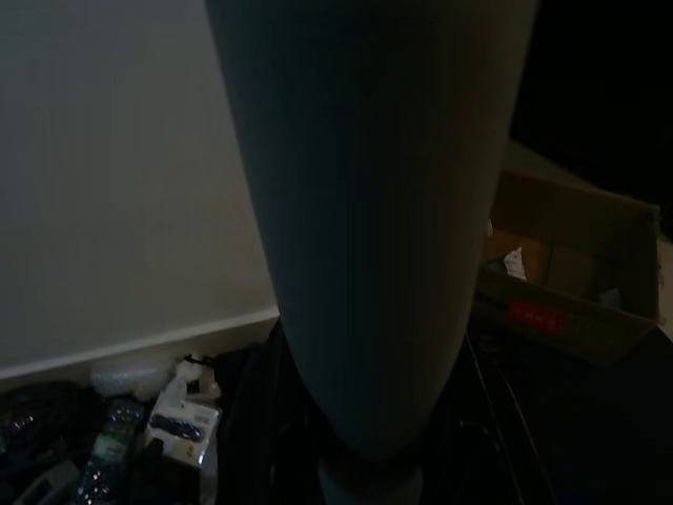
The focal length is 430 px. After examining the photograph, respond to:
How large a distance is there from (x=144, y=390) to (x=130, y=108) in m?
0.52

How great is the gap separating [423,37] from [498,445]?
0.183 ft

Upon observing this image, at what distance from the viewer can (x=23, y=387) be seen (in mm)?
763

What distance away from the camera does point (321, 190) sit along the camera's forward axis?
5.2 cm

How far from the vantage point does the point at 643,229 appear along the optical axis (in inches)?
32.79

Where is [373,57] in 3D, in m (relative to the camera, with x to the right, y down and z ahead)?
(0.004, -0.020, 0.043)

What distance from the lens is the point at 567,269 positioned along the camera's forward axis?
0.94 m

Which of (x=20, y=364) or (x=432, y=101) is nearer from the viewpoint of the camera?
(x=432, y=101)

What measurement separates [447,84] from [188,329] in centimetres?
81.0

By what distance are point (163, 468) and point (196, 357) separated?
198 millimetres

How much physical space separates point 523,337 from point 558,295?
0.483ft

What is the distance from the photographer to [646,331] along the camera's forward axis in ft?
2.30

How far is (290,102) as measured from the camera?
0.05 meters

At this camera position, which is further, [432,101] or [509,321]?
[509,321]

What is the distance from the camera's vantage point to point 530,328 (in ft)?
2.69

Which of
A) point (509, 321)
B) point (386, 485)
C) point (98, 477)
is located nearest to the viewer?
point (386, 485)

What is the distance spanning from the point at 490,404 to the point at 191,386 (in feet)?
2.63

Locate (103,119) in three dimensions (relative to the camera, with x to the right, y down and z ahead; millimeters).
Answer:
(-259, -146, 468)

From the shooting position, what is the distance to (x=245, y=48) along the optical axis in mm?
47

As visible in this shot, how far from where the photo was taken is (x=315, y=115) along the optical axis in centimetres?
4.7

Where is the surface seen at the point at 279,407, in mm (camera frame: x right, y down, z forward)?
(-9, 23, 64)

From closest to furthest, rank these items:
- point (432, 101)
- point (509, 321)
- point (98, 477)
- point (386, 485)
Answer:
point (432, 101) < point (386, 485) < point (98, 477) < point (509, 321)

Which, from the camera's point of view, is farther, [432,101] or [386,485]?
[386,485]
